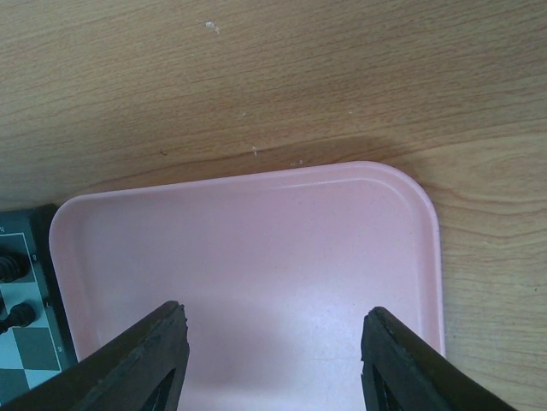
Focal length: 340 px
Operator: What's the straight distance from point <55, 61> over to point <317, 14> in inches? Format: JSON
Robot: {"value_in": 6.1}
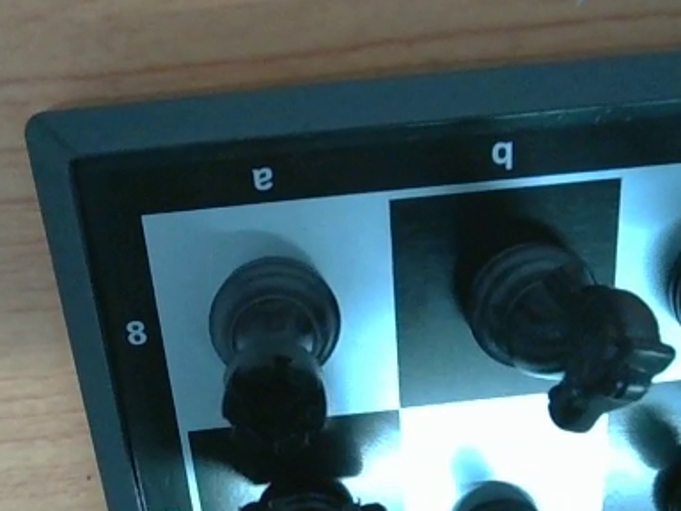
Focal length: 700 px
Operator: What's the straight distance from point <6, 508> over to point <477, 421> in inches? Format: JSON
Robot: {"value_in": 3.3}
